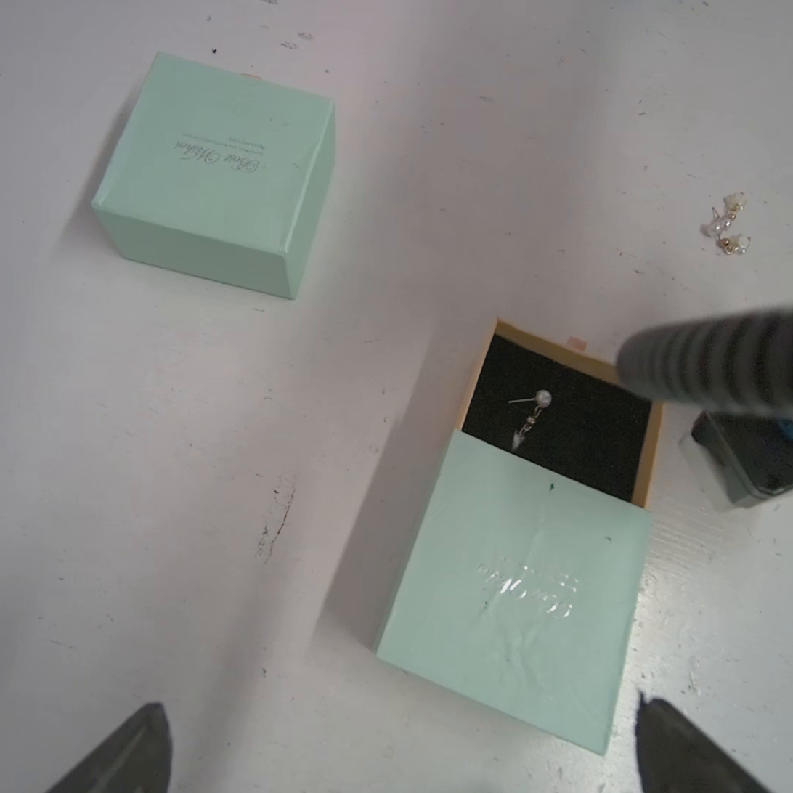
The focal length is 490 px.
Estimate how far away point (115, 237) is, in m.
0.234
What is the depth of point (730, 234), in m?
0.292
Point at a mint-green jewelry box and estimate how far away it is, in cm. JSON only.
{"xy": [216, 179], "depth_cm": 22.6}
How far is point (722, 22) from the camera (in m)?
0.343
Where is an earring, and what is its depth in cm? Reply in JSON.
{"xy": [540, 397], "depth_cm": 23.2}
